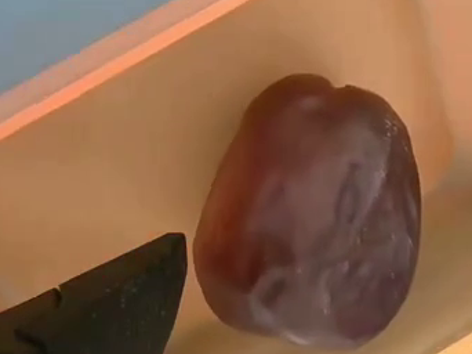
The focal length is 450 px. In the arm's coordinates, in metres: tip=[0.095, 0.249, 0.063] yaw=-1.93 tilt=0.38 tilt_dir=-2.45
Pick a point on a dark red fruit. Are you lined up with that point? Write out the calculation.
Dark red fruit: at (330, 195)
Where the gripper would land: (320, 204)
Offset right in the image ≈ 0.003 m
Offset up in the image ≈ 0.003 m
Image right, in the arm's axes = (cos(yaw), sin(yaw)) = (cos(-1.93), sin(-1.93)) = (-0.352, -0.936)
Image up, in the arm's axes = (-sin(yaw), cos(yaw)) = (0.936, -0.352)
Move = offset right × image right + offset up × image up = 0.003 × (-0.352, -0.936) + 0.003 × (0.936, -0.352) = (0.002, -0.004) m
Target = tip + move = (0.095, 0.249) + (0.002, -0.004) = (0.097, 0.245) m
Distance to move = √(0.002² + (-0.004)²) = 0.004 m
Lined up (within 0.02 m)? 0.004 < 0.02, so yes
